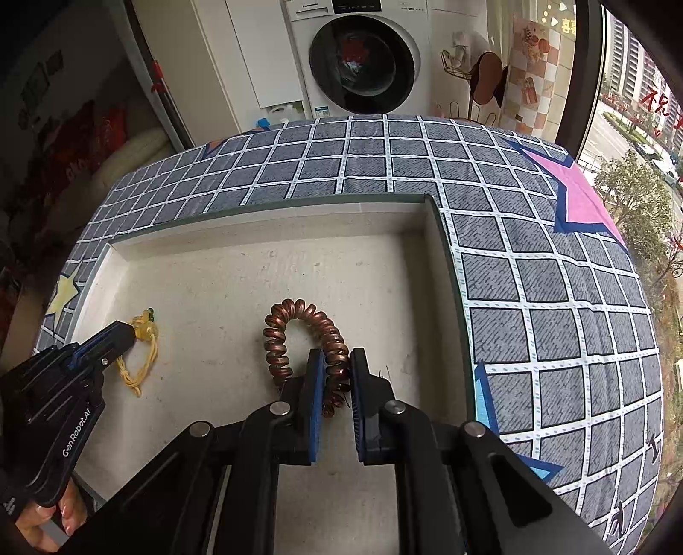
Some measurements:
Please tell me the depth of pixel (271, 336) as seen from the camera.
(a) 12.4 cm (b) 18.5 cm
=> a
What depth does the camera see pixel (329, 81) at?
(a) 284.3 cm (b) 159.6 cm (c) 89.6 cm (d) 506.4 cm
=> c
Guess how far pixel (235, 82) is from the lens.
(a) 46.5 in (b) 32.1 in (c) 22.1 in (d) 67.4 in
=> b
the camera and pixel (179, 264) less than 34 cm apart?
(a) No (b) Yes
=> b
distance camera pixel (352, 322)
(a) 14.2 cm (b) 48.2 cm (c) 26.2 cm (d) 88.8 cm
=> a
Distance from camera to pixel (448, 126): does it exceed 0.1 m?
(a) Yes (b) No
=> a
